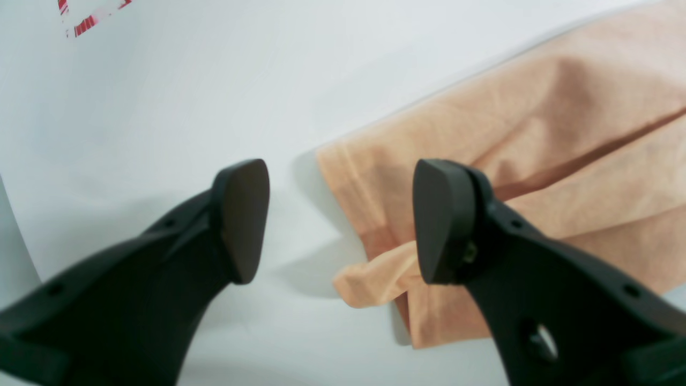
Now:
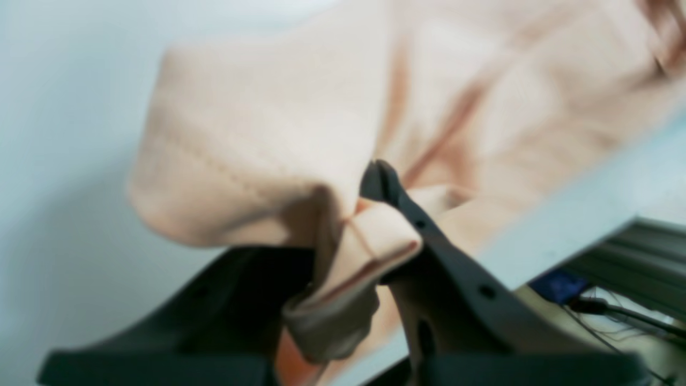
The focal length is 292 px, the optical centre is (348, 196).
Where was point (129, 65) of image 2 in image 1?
[359, 59]
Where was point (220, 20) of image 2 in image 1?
[456, 15]
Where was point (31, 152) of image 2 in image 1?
[265, 130]
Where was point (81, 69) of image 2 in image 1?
[317, 61]
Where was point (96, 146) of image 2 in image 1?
[316, 132]
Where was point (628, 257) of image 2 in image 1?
out of view
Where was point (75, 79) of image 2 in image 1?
[311, 69]
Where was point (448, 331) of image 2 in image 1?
on the gripper
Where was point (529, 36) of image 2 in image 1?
out of view
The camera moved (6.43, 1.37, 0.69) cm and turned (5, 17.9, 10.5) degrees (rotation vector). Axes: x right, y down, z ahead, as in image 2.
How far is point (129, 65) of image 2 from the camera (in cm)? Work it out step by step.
In image 1: (359, 59)
Lens distortion: small
Without the rotation = (359, 59) rotated by (-5, -17.9, -10.5) degrees = (244, 92)
Shift in x = 244 - 129 = 115 px
Pixels from centre = 244 - 348 = -104 px
Depth = (focal length * move right - pixels from centre * move ahead) / shift = (292 * 6.43 - (-104) * 0.69) / 115 = (1877.56 - (-71.76)) / 115 = 1949.32 / 115 = 17.0 cm
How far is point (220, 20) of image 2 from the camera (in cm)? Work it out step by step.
In image 1: (456, 15)
Lens distortion: small
Without the rotation = (456, 15) rotated by (-5, -17.9, -10.5) degrees = (329, 49)
Shift in x = 329 - 220 = 109 px
Pixels from centre = 329 - 348 = -19 px
Depth = (focal length * move right - pixels from centre * move ahead) / shift = (292 * 6.43 - (-19) * 0.69) / 109 = (1877.56 - (-13.11)) / 109 = 1890.67 / 109 = 17.3 cm
